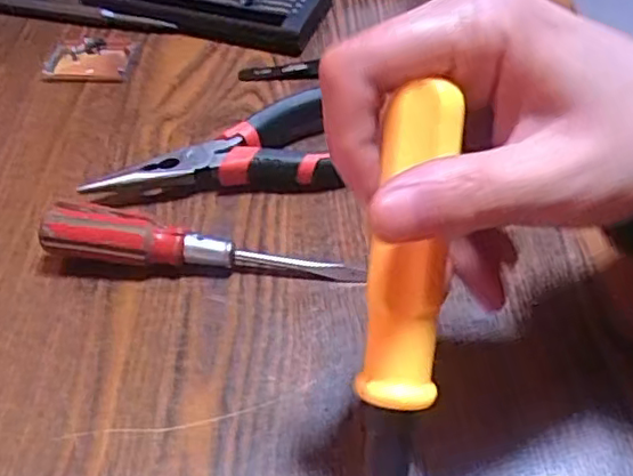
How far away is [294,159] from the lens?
1.064 ft

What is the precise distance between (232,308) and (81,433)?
2.97 inches

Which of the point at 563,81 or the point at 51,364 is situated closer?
the point at 563,81

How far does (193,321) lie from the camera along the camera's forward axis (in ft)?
0.937

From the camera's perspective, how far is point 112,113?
0.371 m

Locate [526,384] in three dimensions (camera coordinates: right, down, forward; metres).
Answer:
(0.083, 0.058, 0.277)

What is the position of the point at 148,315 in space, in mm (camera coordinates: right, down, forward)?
(-71, 33, 287)

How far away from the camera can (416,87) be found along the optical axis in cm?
16.8

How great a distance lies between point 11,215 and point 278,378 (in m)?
0.157

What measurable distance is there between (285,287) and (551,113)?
0.155 metres

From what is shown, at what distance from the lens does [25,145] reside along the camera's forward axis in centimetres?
35.5

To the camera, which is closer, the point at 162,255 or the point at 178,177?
the point at 162,255

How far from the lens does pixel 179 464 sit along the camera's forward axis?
0.808 ft

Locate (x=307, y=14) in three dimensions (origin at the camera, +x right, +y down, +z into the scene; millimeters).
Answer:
(-6, -134, 407)

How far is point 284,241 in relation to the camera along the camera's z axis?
31.5 cm

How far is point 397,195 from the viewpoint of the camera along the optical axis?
0.493 ft

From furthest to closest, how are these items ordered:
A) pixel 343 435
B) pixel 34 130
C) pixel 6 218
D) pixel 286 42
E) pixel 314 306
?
pixel 286 42
pixel 34 130
pixel 6 218
pixel 314 306
pixel 343 435

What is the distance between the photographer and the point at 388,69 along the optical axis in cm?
16.5

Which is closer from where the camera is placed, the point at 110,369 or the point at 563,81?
the point at 563,81

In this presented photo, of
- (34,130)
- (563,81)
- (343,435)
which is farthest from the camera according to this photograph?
(34,130)

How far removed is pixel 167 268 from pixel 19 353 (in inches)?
2.68

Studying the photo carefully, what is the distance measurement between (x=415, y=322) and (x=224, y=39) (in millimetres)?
291

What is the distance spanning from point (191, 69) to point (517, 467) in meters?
0.274
